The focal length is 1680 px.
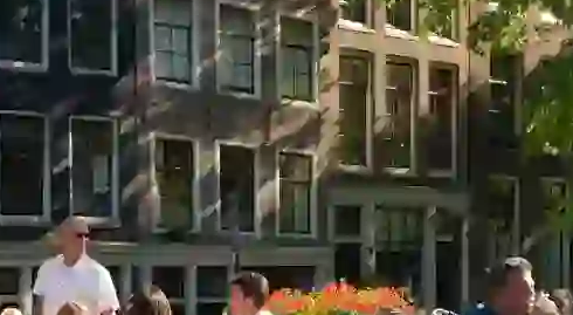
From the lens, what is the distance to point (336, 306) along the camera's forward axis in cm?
1683

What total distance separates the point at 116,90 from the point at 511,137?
9688mm

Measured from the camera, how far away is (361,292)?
18620 mm

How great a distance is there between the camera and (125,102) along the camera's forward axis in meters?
25.0

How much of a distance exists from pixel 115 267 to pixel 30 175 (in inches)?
83.1

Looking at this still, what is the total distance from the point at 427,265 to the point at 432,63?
362 centimetres

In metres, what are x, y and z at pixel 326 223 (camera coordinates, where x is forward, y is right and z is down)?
(28.13, 0.68, 1.10)

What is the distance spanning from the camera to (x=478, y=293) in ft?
97.4

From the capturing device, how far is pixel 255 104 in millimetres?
27087

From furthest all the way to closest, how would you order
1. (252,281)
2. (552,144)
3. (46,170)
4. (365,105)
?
(365,105), (46,170), (552,144), (252,281)

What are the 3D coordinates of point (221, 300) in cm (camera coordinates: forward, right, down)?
(2654, -102, 226)

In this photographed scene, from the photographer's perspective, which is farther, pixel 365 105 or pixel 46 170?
pixel 365 105

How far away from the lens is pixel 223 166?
26.6 m

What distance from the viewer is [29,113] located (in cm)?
2360

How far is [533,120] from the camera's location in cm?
1407

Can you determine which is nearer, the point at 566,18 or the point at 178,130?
the point at 566,18

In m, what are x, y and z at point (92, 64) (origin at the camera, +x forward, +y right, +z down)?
(24.56, -2.82, -1.34)

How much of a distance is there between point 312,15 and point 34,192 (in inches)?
259

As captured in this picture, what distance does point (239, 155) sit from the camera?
26.9 metres

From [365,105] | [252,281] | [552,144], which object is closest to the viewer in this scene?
[252,281]

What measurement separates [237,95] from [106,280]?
639 inches

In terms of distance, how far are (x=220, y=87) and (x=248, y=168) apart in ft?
4.71

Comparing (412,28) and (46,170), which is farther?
(412,28)
